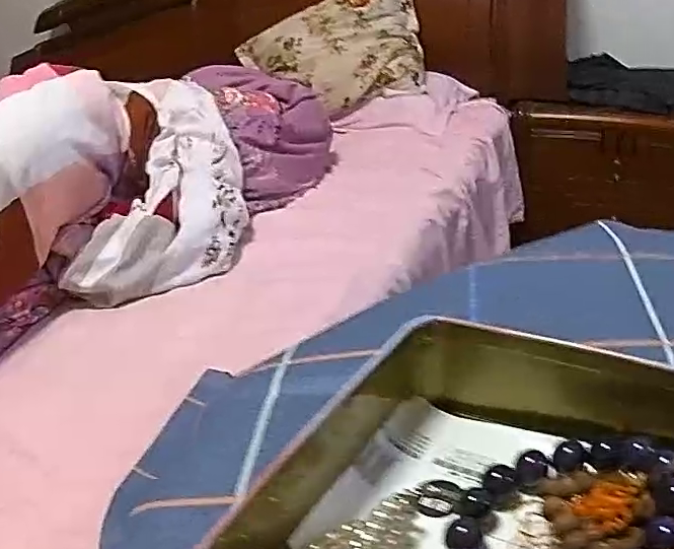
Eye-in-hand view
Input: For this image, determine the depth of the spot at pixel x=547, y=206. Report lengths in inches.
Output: Estimated at 60.7 in.
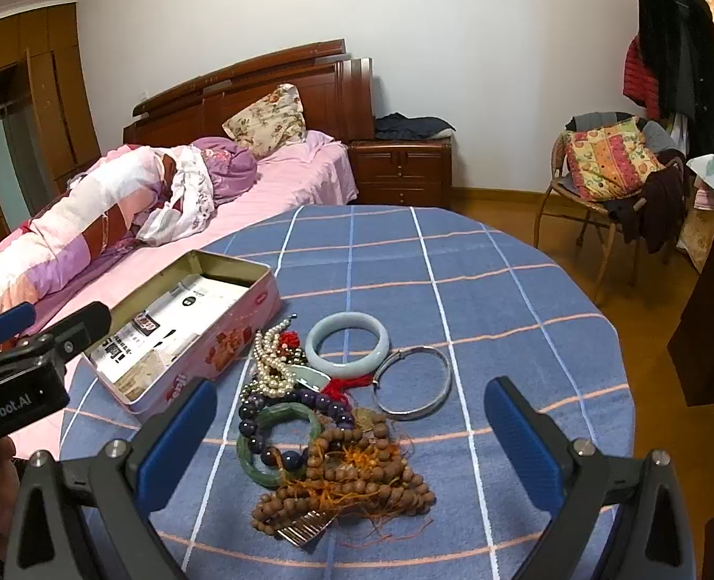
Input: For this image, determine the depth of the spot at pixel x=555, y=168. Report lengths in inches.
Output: Estimated at 44.2 in.
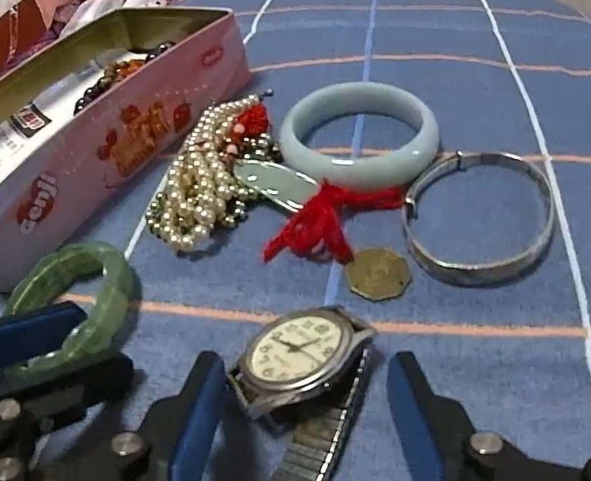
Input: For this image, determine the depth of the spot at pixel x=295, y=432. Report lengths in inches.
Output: Estimated at 4.5 in.
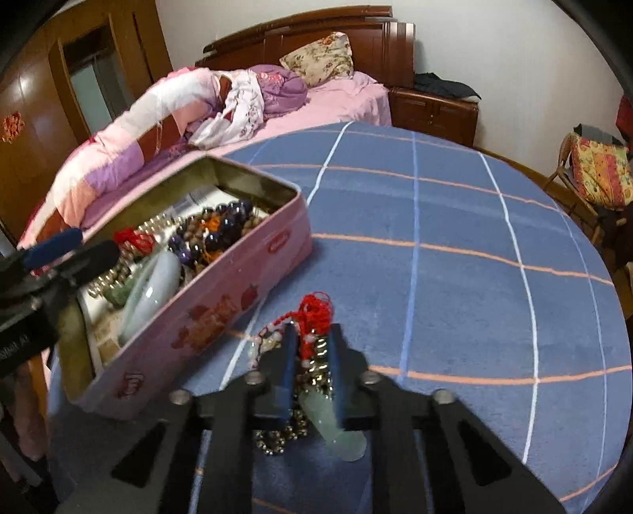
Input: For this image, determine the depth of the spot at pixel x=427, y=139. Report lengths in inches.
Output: Estimated at 10.0 in.
